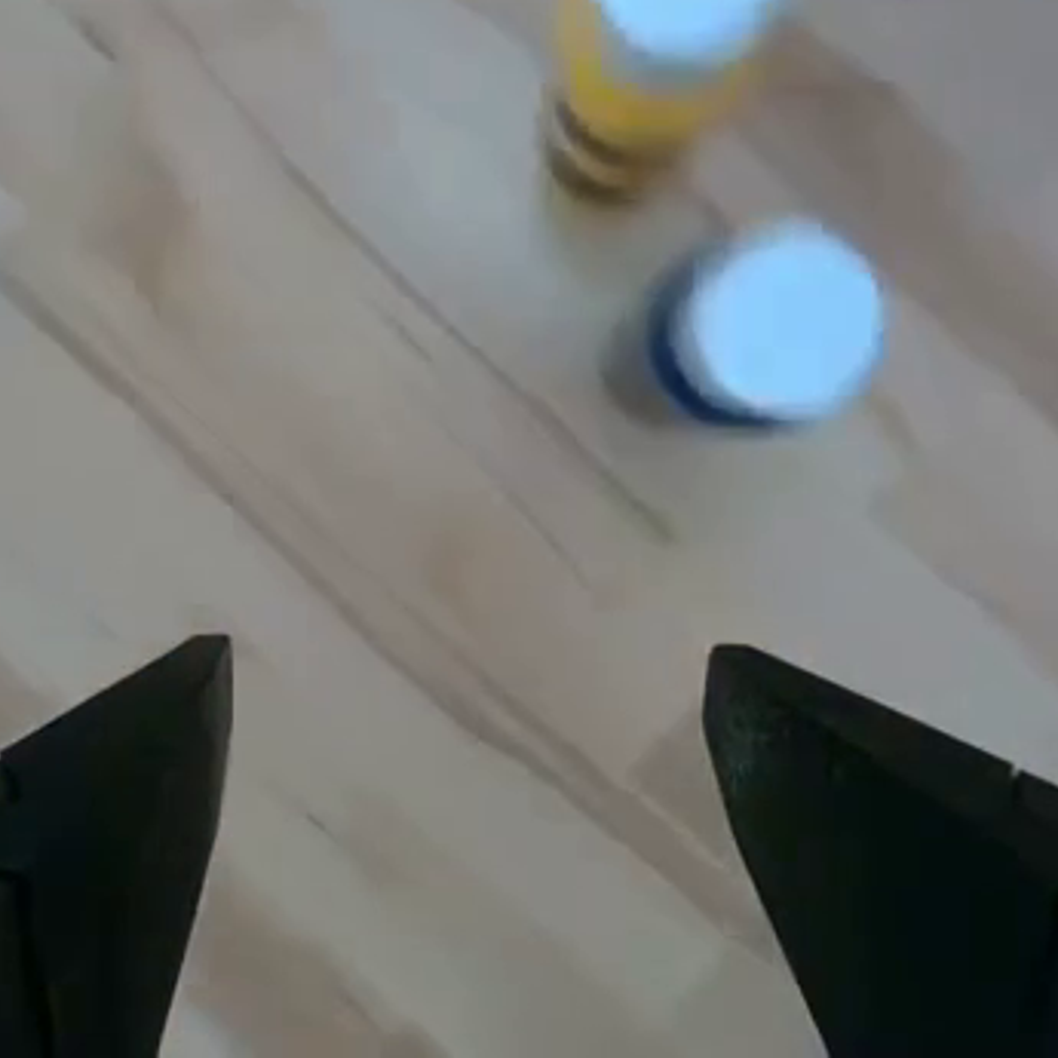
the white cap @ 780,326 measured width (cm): 2.8
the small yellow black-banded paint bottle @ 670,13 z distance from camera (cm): 14.3
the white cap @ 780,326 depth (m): 0.146
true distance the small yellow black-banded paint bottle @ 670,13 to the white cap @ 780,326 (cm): 4.8
